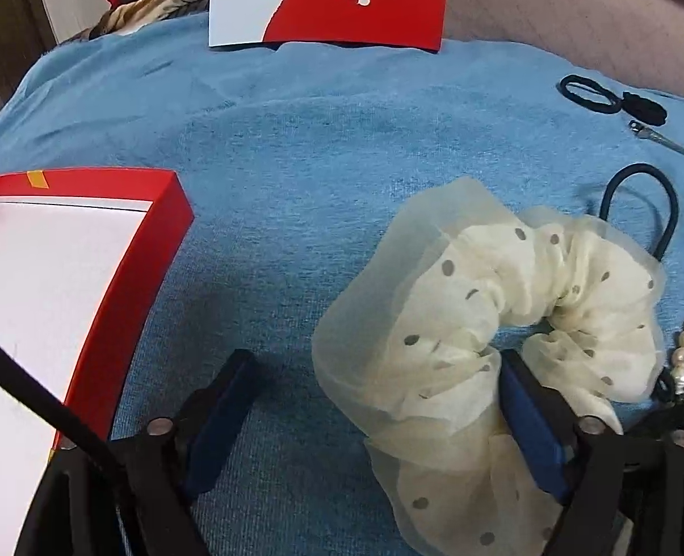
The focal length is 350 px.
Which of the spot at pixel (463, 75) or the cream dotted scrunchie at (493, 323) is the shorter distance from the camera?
cream dotted scrunchie at (493, 323)
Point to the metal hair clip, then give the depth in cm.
(663, 141), 17 cm
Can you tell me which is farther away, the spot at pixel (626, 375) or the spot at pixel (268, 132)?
spot at pixel (268, 132)
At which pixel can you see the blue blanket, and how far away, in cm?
(294, 164), 17 cm
